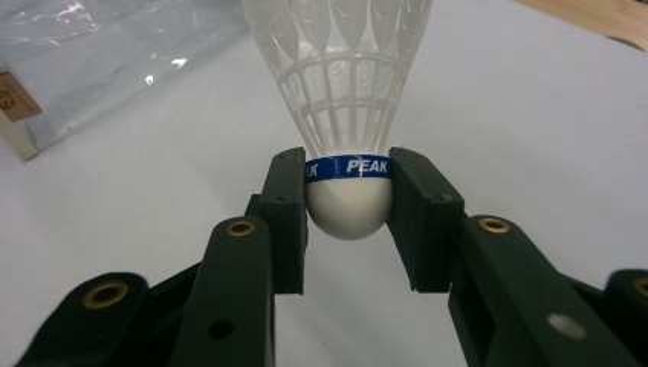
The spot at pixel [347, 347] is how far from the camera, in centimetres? That's 16.2 centimetres.
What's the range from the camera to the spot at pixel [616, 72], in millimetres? It's roughly 240 millimetres from the lens.
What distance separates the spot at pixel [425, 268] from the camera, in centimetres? Somewhere near 8.2 centimetres.
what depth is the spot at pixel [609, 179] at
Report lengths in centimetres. Maybe 19.8 centimetres.
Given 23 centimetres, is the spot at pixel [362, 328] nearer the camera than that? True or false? true
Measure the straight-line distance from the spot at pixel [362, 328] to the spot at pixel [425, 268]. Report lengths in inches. 3.9 inches or so.
